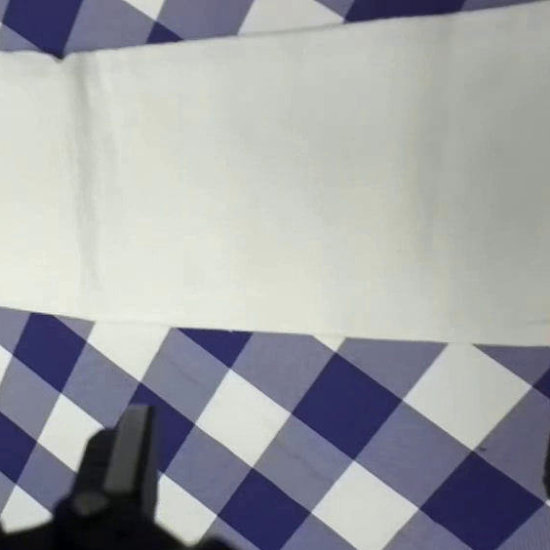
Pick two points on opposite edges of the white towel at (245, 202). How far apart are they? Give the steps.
True size ~ 14.1 cm
Edges: (245, 37), (245, 329)
Apparent size = 329 - 37 = 292 px
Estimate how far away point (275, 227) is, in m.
0.353
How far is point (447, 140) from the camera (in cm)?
30.8
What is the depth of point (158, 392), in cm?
41.9
